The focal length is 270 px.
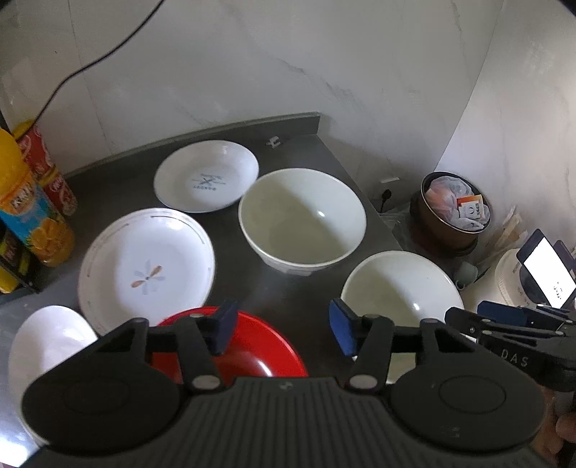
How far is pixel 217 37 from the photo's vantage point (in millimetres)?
315

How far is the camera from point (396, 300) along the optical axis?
312 mm

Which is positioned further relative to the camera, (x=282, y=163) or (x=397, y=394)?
(x=282, y=163)

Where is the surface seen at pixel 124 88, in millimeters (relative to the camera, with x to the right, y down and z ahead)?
(-256, -236, 317)

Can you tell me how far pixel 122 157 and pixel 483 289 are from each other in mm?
704

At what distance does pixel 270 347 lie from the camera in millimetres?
238

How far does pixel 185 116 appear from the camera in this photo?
1.337 feet

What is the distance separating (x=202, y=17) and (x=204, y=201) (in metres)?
0.291

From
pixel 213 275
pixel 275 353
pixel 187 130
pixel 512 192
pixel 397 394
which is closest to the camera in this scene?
pixel 397 394

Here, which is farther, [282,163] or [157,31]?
[282,163]

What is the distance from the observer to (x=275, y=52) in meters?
0.368

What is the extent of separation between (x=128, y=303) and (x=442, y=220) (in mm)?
651

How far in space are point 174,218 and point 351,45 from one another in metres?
0.431

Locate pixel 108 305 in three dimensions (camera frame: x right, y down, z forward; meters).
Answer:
(-0.234, 0.088, 0.286)

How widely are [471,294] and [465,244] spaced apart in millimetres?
196

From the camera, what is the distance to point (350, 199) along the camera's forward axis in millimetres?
341

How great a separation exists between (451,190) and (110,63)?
0.793 meters

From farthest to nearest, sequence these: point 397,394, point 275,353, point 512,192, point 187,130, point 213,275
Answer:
point 512,192 → point 187,130 → point 213,275 → point 275,353 → point 397,394

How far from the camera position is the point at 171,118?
39.9 centimetres

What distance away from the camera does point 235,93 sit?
0.409m

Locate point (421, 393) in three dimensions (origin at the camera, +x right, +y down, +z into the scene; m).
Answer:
(0.032, 0.037, 0.050)

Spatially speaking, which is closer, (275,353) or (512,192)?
(275,353)

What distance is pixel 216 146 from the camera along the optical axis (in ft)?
1.463
